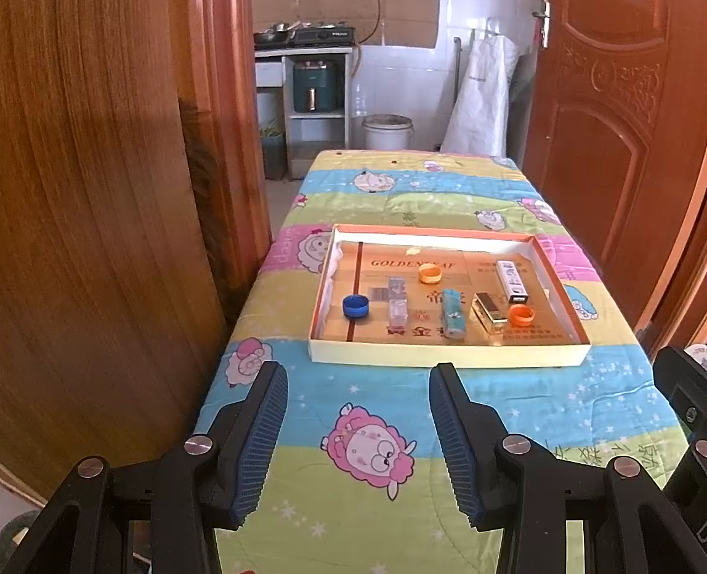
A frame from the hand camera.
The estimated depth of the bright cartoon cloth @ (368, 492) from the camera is 27.5 cm.
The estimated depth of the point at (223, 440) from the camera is 8.4 cm.
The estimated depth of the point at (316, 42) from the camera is 157.3 cm.
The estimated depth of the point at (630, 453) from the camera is 27.0 cm.
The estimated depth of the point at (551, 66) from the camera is 99.5 cm.
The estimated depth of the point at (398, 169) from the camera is 80.2 cm.
